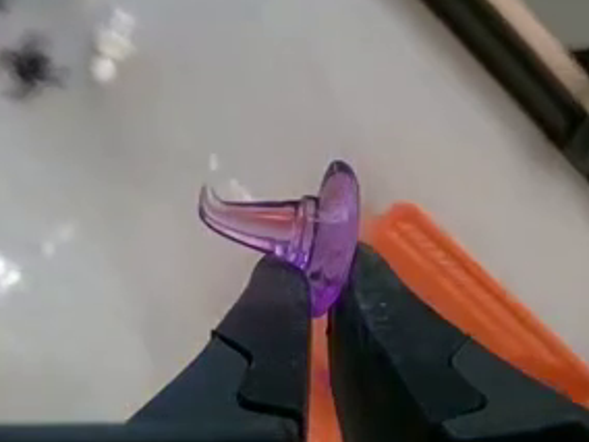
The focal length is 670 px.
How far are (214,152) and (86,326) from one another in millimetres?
106

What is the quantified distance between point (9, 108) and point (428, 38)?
21.7 cm

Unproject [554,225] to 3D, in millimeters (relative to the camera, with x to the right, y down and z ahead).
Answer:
(151, 2, 398)

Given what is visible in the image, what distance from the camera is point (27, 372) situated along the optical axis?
1.068 feet

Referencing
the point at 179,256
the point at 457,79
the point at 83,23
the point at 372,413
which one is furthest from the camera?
the point at 457,79

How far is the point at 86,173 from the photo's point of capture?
0.321 meters

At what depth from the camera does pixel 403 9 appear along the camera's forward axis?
35.5 centimetres

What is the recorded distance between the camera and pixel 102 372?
336 millimetres

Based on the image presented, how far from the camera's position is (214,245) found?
13.47 inches

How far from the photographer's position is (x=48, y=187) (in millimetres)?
317

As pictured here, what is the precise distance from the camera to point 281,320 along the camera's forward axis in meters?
0.080

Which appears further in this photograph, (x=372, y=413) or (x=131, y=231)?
(x=131, y=231)

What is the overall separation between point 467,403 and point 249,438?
33 mm

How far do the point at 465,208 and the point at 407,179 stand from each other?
0.129ft

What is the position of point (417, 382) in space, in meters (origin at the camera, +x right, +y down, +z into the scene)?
(0.012, 0.016, 0.069)

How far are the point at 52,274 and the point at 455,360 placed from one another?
0.933 feet

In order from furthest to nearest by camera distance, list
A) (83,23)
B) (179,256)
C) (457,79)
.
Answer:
(457,79), (179,256), (83,23)

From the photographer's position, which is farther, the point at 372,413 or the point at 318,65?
the point at 318,65

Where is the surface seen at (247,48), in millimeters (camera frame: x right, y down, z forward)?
(-24, -87, 334)

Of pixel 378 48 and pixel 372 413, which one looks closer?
pixel 372 413

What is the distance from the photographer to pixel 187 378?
67 mm

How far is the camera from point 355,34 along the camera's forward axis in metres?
0.349
